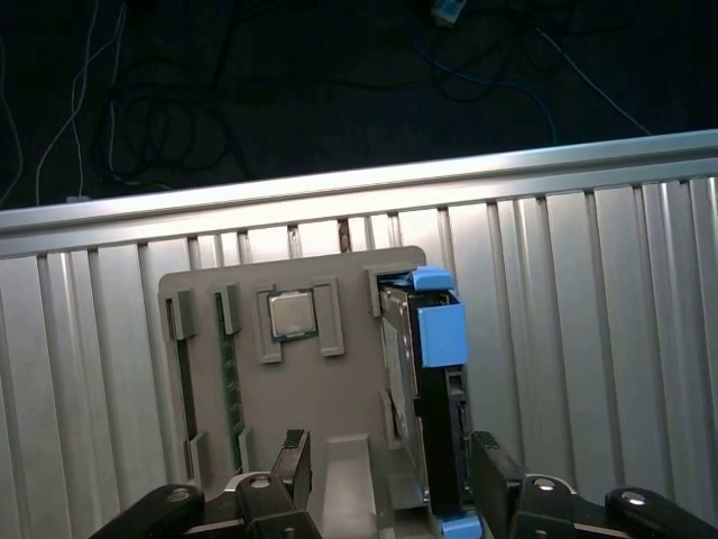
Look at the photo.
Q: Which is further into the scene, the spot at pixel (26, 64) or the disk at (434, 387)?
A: It would be the spot at pixel (26, 64).
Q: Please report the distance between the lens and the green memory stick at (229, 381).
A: 321 millimetres or so.
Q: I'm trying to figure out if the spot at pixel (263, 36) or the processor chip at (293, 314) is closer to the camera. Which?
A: The processor chip at (293, 314), it seems.
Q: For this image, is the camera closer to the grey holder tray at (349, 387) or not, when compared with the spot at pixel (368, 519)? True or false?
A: False
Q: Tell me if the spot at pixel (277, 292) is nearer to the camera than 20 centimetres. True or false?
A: False
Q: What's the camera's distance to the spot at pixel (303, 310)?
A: Close to 335 millimetres.
